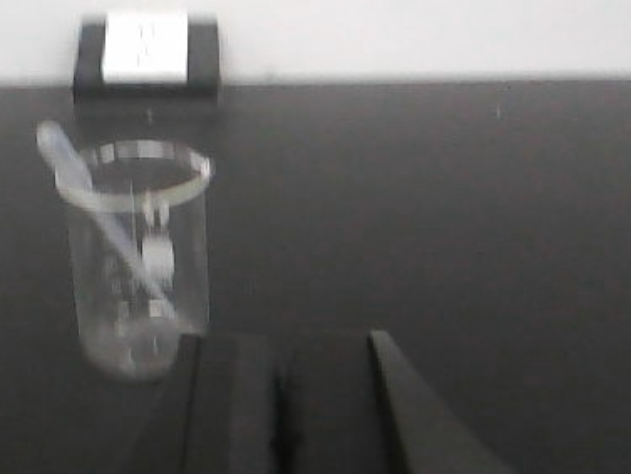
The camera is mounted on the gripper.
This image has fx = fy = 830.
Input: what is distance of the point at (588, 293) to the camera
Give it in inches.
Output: About 19.6 inches from the camera.
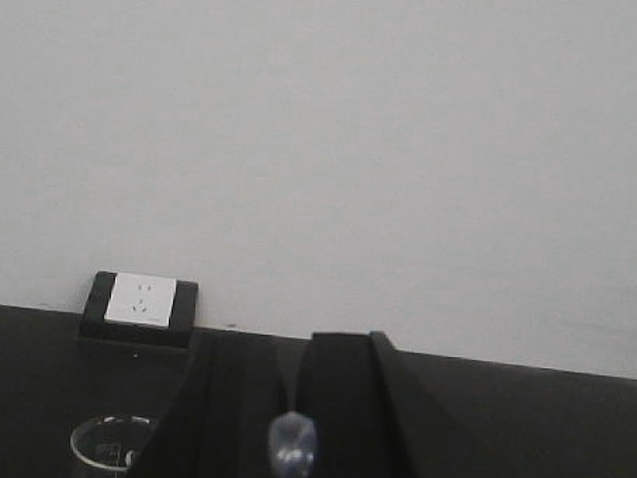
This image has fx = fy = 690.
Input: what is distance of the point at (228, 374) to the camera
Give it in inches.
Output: About 4.2 inches from the camera.
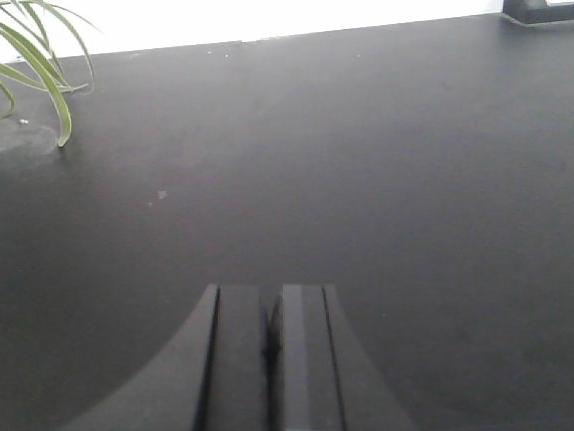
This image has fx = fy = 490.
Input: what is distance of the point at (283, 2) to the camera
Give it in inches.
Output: About 31.8 inches from the camera.
